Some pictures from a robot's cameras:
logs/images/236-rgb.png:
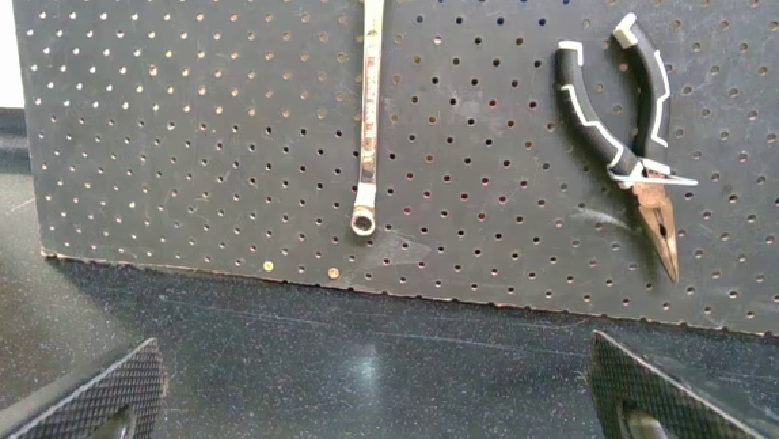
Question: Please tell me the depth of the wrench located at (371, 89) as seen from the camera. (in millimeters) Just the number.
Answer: 293

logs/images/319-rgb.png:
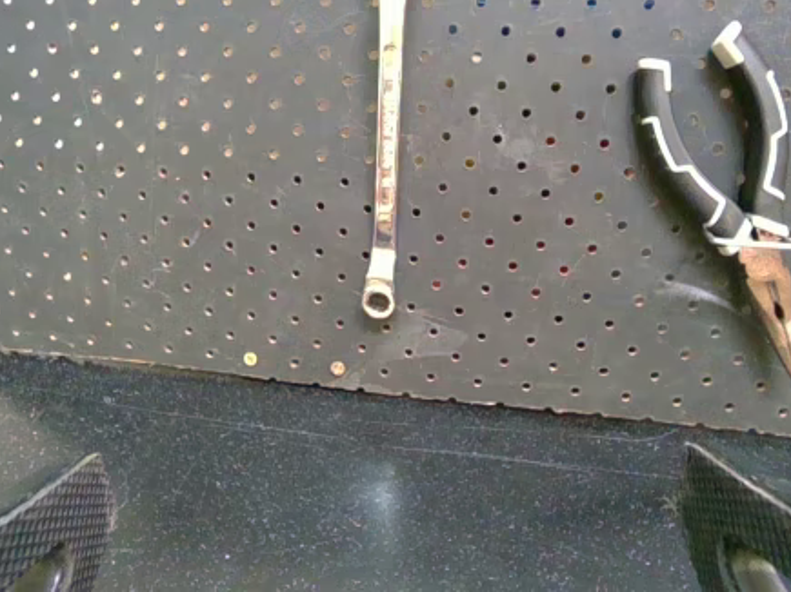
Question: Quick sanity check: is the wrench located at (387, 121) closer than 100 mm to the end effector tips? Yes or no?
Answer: no

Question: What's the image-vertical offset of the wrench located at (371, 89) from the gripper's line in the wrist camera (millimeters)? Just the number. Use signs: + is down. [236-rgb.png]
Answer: -8

